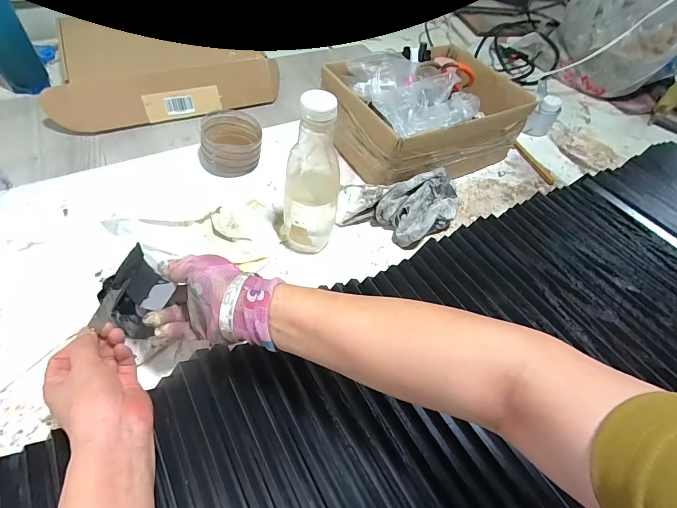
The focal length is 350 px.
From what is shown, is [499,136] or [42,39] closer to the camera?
[499,136]

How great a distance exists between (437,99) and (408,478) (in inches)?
20.64

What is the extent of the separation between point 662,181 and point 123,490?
3.175ft

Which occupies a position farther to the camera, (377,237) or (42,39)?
(42,39)

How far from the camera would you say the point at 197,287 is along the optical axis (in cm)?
29.9

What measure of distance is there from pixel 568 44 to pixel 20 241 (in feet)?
4.380

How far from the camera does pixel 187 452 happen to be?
324 millimetres

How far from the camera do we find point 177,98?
0.688 meters

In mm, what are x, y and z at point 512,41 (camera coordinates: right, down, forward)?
(533, -648, 1074)

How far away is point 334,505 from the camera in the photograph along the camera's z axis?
0.312 m

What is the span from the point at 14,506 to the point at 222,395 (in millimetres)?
179

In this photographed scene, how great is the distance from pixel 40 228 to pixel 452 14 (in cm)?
125.2

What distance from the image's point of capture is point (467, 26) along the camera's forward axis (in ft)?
3.564

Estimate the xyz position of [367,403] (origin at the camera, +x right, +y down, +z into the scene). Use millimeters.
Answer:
(30, 155, 364)

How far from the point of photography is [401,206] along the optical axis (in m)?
0.539

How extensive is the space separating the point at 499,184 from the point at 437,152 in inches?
7.34

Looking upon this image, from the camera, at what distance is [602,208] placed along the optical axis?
59.9cm

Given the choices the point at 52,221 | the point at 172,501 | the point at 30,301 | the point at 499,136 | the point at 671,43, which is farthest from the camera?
the point at 671,43

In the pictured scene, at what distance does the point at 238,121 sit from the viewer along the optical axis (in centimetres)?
63.2

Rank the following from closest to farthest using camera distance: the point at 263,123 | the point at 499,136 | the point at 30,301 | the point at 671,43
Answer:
the point at 30,301 → the point at 499,136 → the point at 263,123 → the point at 671,43

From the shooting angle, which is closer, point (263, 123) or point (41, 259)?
point (41, 259)

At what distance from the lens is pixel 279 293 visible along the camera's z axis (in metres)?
0.287

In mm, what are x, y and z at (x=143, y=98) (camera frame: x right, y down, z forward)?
(-368, -293, 663)
